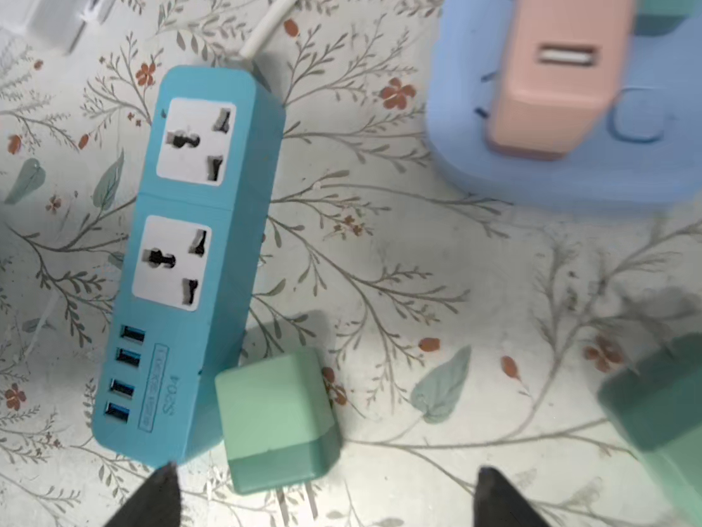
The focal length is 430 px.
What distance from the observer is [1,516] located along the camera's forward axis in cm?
22.5

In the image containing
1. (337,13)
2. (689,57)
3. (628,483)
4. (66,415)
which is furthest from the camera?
(66,415)

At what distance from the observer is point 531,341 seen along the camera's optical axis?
17.1cm

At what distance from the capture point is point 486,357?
17.4cm

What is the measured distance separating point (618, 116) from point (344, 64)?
0.114 m

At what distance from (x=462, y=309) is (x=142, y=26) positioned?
21.8cm

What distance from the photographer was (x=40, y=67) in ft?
0.791

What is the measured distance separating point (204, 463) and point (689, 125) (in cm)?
22.4

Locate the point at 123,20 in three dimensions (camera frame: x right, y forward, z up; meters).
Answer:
(-0.128, 0.229, 0.128)

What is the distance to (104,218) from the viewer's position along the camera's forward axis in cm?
22.3

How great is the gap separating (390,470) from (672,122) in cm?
15.3

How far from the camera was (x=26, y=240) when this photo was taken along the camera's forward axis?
235 mm

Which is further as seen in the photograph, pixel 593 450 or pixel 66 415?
pixel 66 415

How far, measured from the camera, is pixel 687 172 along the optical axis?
136 mm

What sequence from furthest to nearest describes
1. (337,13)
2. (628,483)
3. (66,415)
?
(66,415) > (337,13) > (628,483)

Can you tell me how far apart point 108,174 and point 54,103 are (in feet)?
0.198

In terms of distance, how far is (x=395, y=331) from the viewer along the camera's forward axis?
0.601 feet

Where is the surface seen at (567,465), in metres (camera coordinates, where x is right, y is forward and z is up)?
(0.079, 0.165, -0.069)

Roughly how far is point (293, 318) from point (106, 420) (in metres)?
0.089

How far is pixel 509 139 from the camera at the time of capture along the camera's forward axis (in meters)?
0.129

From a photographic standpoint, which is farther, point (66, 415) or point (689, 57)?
point (66, 415)

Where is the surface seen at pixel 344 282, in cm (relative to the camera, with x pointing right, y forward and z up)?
(-0.3, 19.0, -0.7)
